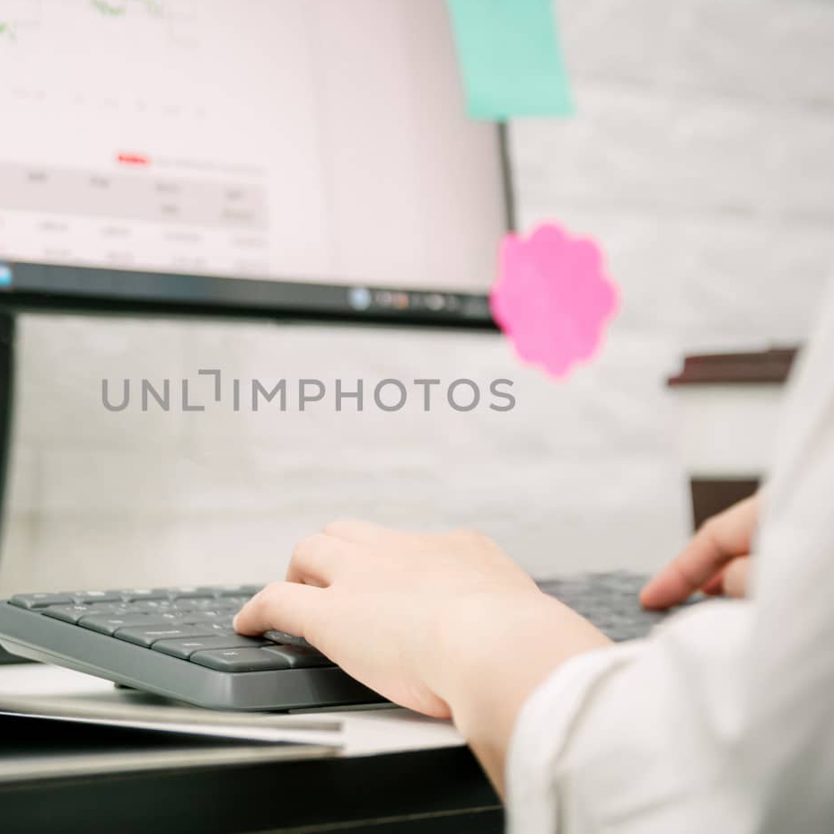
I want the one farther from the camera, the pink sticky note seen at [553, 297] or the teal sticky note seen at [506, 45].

the pink sticky note

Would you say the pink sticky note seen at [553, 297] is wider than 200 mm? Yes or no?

no

